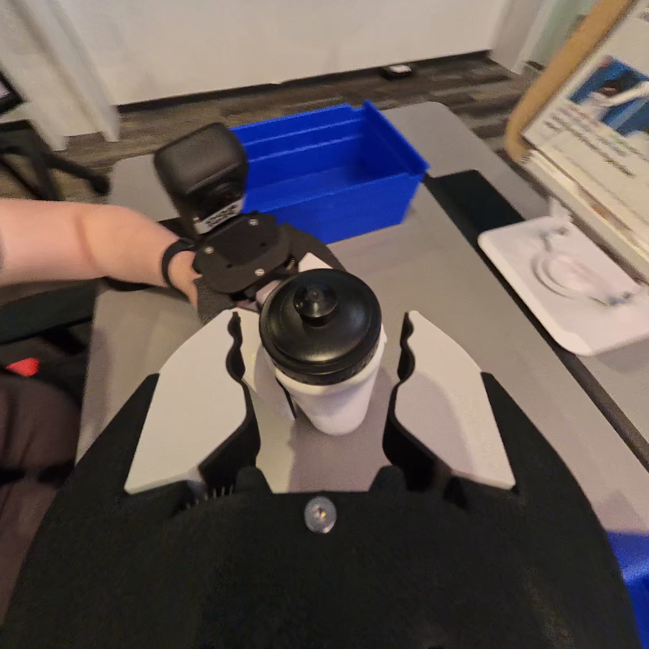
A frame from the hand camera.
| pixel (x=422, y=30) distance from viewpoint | 2299 mm |
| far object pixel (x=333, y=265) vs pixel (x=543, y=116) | pixel (x=543, y=116) |
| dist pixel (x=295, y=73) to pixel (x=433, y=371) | 3080 mm |
